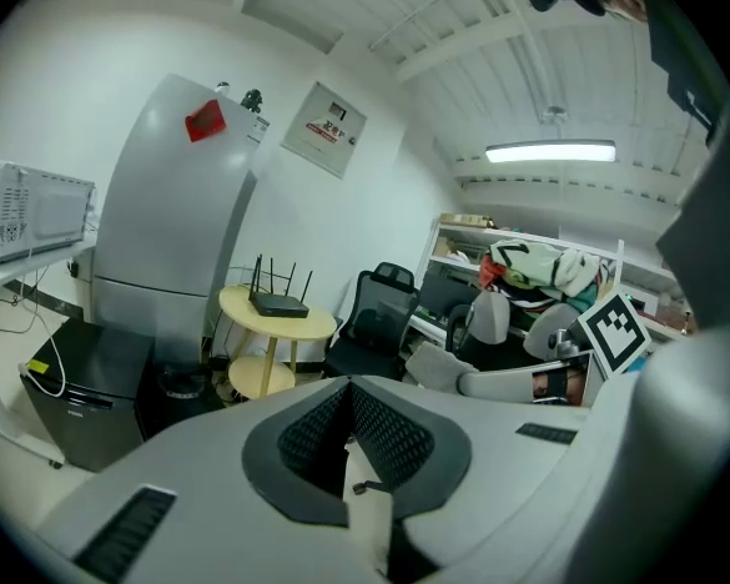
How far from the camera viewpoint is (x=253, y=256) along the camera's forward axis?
41.75 inches

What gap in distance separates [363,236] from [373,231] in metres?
0.116

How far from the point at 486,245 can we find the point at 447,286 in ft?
3.521

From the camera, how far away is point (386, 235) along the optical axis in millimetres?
1946

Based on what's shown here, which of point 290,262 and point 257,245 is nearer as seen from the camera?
point 257,245

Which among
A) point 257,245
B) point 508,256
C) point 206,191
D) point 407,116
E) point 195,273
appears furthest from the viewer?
point 407,116

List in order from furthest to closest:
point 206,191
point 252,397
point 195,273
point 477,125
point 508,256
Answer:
point 477,125 → point 252,397 → point 195,273 → point 206,191 → point 508,256

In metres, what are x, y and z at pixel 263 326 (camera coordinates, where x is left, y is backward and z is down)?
(0.380, -0.653, 0.134)

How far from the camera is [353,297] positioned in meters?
1.675

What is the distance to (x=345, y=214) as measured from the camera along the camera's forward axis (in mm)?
1364

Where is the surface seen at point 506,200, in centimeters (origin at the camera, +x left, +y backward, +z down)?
(-214.1, -229.4, -133.9)

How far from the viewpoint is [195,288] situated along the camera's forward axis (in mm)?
652

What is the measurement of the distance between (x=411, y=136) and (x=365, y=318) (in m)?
2.110

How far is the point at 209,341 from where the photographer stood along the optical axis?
3.398 ft

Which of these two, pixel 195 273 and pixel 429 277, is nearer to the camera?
pixel 195 273

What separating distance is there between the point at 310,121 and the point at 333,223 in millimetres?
755

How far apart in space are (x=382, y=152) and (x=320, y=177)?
0.659 m

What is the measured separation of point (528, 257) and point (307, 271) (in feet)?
4.121

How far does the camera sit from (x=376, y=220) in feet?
5.144

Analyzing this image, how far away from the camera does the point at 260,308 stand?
0.719 m

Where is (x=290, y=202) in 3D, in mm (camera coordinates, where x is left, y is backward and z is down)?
(485, -1092, -582)

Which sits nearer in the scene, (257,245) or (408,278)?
(257,245)

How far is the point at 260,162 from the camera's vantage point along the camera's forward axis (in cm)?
89.0
